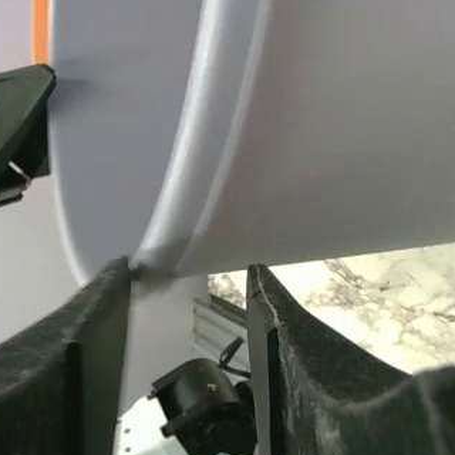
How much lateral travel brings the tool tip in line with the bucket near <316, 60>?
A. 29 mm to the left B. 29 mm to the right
B

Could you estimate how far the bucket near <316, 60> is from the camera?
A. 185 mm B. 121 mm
B

